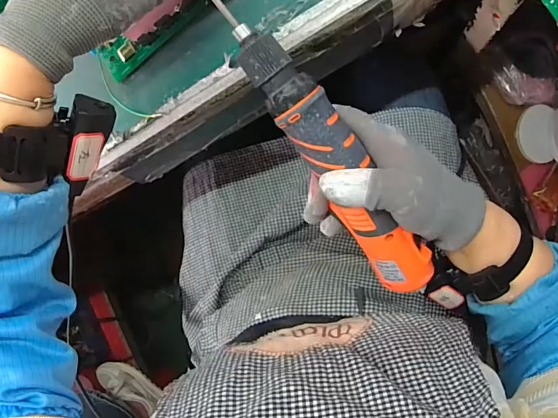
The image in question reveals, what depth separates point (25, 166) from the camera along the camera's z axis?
0.21 meters

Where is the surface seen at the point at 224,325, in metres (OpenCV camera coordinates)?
(-0.055, 0.130, 0.445)

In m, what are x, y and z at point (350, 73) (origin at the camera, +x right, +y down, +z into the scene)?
(0.108, -0.188, 0.564)

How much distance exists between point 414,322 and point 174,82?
28.7 centimetres

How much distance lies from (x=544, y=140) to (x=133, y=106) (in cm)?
64.1

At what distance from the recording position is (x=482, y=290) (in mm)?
323

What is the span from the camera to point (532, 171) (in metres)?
0.63

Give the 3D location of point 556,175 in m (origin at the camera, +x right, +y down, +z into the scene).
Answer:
(0.494, -0.028, 0.603)

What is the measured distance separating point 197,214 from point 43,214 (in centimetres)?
31.1

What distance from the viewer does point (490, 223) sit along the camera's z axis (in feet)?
0.93

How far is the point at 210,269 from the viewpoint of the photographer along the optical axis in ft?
1.72

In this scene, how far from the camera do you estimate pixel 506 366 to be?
1.084ft

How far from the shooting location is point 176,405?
25.5 cm

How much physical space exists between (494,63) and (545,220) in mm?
292

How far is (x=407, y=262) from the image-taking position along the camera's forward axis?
1.000ft

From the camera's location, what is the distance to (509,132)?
2.132ft
